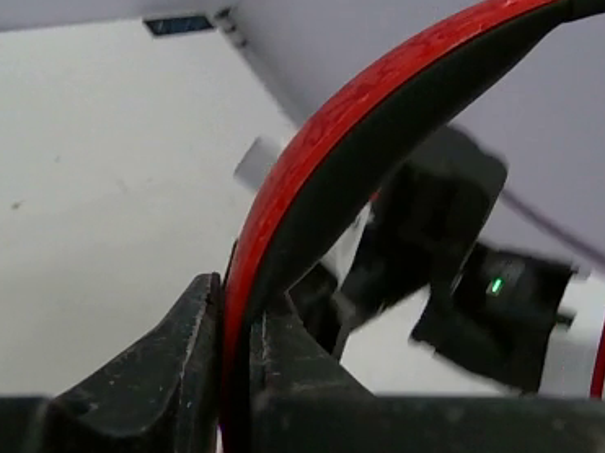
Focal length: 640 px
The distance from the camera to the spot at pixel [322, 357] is 9.5 centimetres.
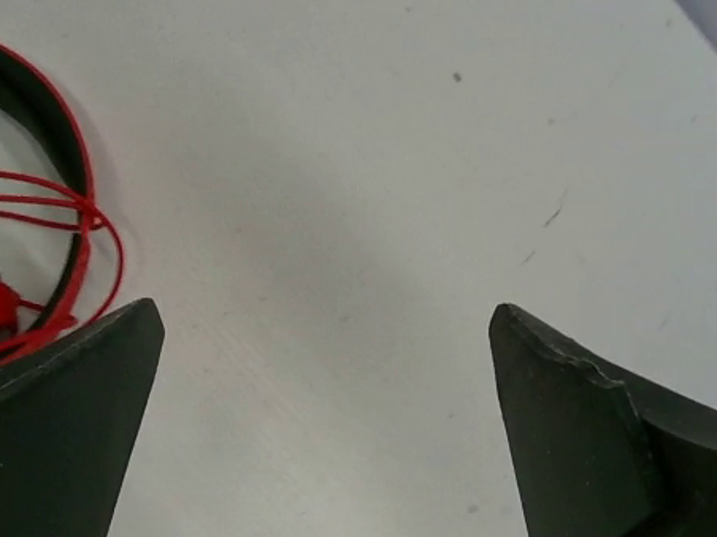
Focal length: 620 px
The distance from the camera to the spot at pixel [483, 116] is 40.1 centimetres.
